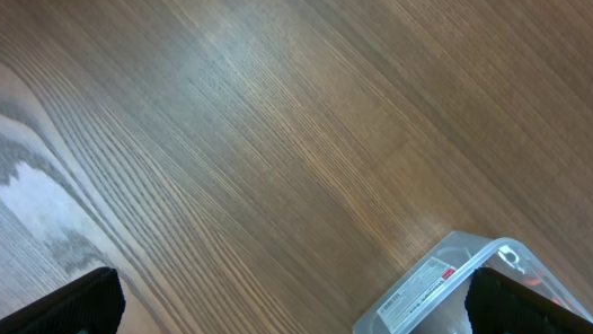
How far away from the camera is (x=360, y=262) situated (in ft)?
1.320

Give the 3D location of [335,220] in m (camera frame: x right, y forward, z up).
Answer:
(0.043, 0.401, -0.058)

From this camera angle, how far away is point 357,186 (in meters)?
0.402

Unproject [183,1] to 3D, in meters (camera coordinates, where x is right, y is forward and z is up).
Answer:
(-0.124, 0.395, 0.181)

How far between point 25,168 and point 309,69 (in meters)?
0.324

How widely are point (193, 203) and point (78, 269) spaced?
14.1cm

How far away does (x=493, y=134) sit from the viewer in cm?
40.6

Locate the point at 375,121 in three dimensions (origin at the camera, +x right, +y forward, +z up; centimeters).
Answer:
(8.8, 40.2, 5.0)

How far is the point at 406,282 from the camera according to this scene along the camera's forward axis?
1.282 ft

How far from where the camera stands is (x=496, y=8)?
40.5 cm

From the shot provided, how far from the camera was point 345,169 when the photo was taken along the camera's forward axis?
40.1 cm

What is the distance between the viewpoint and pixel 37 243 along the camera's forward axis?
392 millimetres

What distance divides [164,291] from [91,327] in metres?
0.342

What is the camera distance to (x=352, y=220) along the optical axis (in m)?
0.402

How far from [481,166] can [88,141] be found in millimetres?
432

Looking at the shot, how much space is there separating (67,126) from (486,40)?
473mm

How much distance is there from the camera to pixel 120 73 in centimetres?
39.3

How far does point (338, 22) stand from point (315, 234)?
23.5 centimetres
